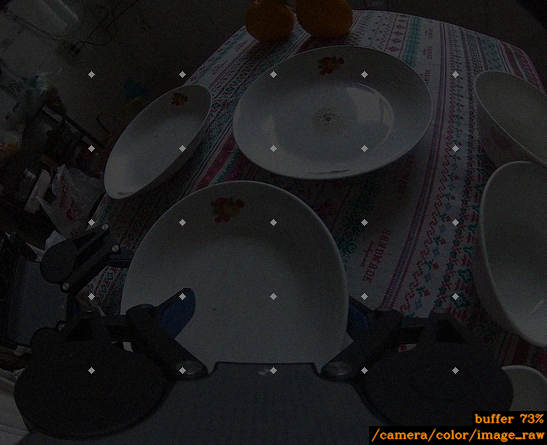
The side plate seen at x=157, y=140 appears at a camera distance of 0.318 metres.
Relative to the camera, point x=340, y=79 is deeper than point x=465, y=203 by 0.083 metres.
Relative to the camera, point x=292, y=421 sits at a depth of 0.040 metres.
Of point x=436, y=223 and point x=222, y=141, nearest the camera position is point x=436, y=223.
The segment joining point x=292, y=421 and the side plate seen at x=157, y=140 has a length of 0.360 metres.
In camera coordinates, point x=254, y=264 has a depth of 0.175 metres.
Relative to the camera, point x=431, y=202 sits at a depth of 0.158 metres.
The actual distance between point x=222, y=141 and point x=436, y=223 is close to 0.225 metres.
